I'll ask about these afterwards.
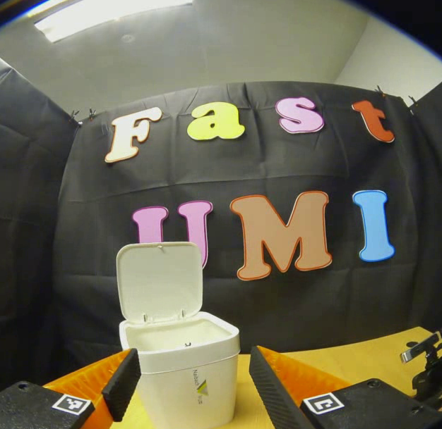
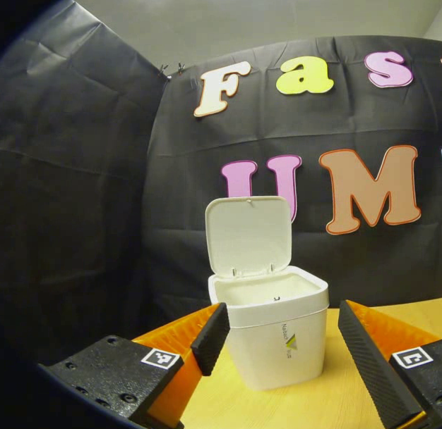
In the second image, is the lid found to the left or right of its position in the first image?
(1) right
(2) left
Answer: (1) right
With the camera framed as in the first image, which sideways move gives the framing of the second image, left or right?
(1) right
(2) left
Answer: (2) left
